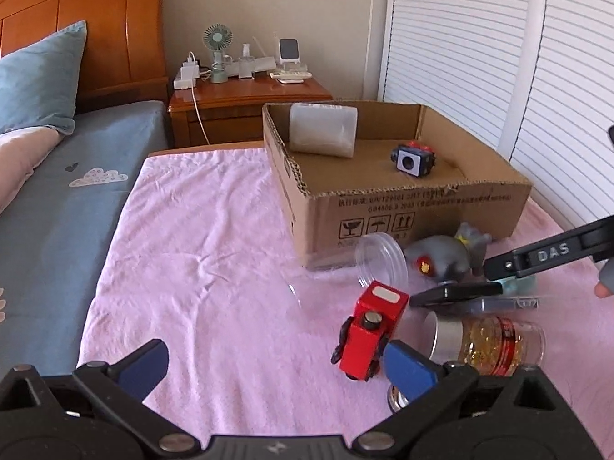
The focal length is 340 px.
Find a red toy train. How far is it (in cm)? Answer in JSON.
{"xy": [365, 335], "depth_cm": 18.9}
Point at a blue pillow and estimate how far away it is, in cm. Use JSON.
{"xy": [31, 87], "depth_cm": 65.9}
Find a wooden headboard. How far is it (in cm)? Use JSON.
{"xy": [132, 52], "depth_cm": 85.4}
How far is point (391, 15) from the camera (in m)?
0.989
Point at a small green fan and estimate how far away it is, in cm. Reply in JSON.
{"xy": [218, 36], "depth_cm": 90.3}
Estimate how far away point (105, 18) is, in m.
0.766
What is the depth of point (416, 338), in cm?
23.8
